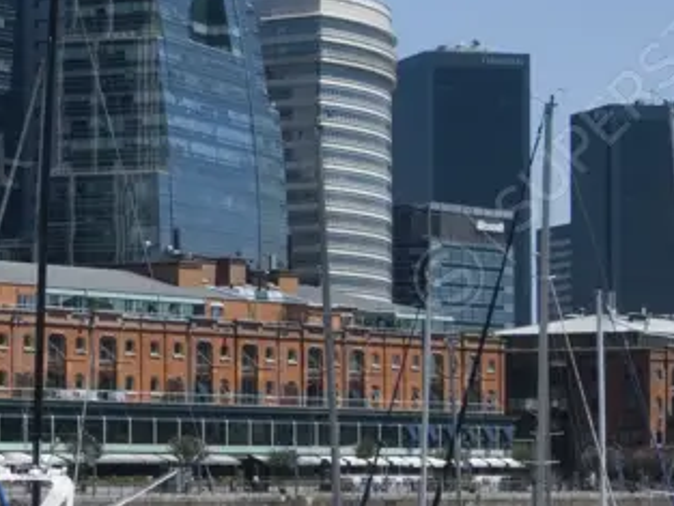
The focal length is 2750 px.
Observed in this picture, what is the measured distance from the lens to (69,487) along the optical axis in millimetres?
46980

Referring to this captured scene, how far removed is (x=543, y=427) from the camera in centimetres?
6618

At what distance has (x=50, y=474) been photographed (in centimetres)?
4679

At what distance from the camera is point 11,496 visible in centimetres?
5211

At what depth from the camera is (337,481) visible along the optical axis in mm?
53964
